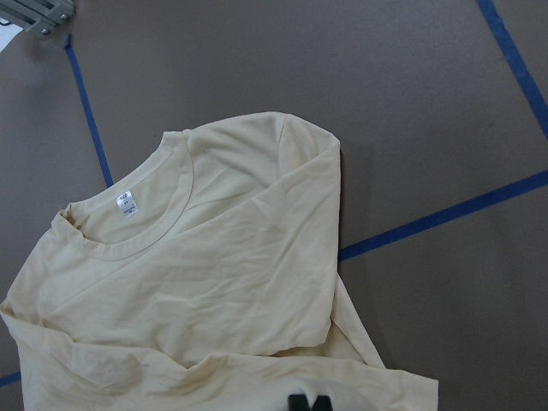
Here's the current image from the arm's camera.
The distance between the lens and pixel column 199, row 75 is 40.4 cm.
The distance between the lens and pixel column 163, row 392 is 40.2 cm.
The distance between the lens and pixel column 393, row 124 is 33.4 cm.
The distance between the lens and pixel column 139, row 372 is 41.1 cm.
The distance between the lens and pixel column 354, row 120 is 34.7 cm.
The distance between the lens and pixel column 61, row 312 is 45.7 cm.
